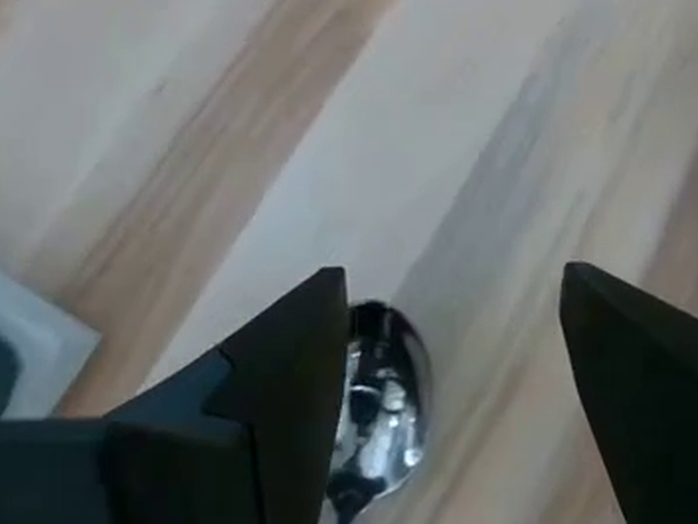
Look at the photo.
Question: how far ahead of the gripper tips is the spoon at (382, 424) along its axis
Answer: 0.025 m

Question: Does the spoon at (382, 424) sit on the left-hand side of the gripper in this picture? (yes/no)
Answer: yes

